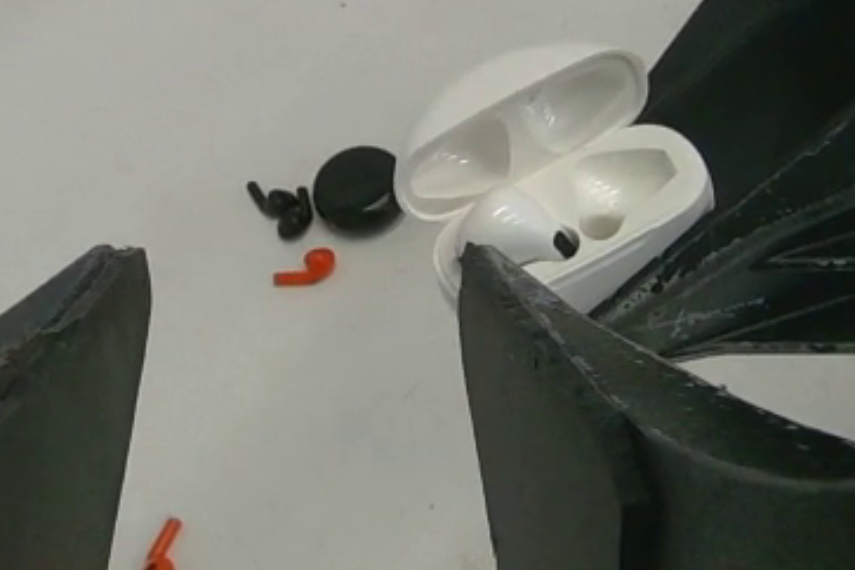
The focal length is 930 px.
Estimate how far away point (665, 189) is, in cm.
15.3
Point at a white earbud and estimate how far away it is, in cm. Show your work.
Position in the image: (509, 220)
Endpoints: (465, 219), (577, 236)
Size in pixels = sqrt((577 - 465)^2 + (236 - 219)^2) = 113 px
True size: about 1.8 cm
Depth = focal length * true size / size in pixels = 930 * 1.8 / 113 = 14.8 cm
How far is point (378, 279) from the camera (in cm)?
44.7
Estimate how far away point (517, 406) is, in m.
0.106
